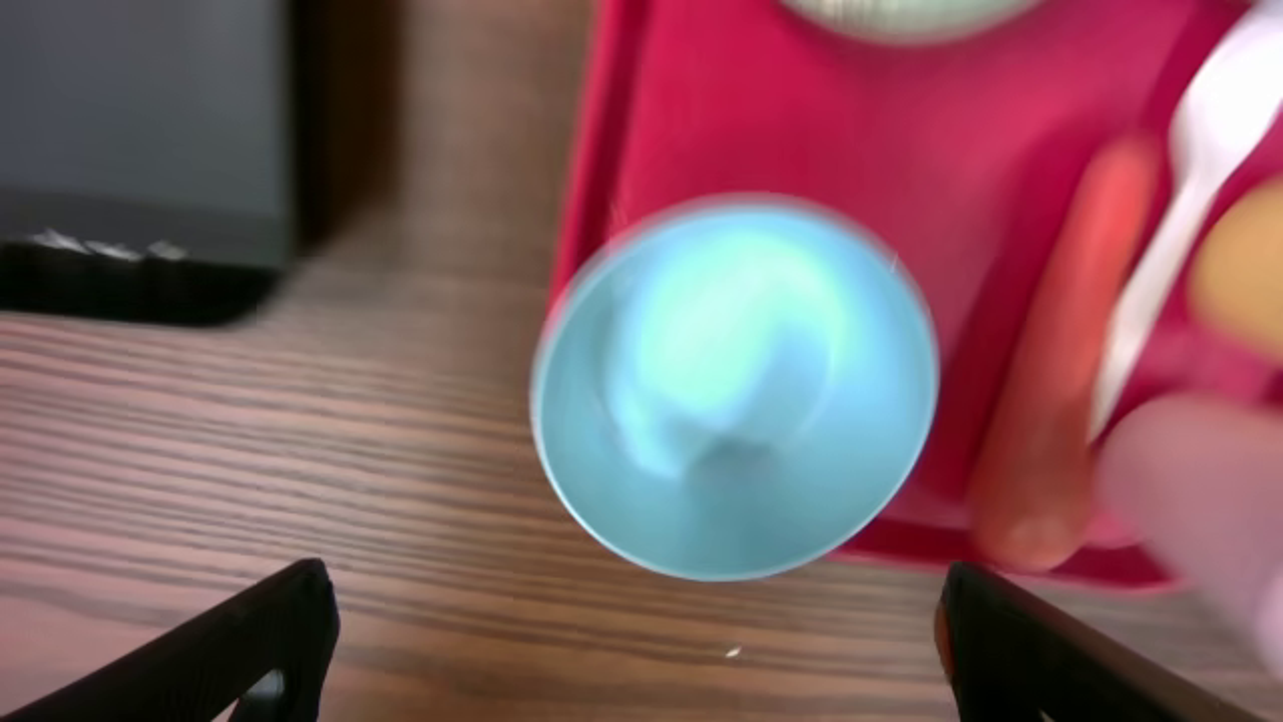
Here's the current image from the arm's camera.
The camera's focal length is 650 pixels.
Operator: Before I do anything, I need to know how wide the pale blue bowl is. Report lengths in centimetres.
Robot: 11.8
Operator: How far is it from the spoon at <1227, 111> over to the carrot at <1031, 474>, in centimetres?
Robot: 13.3
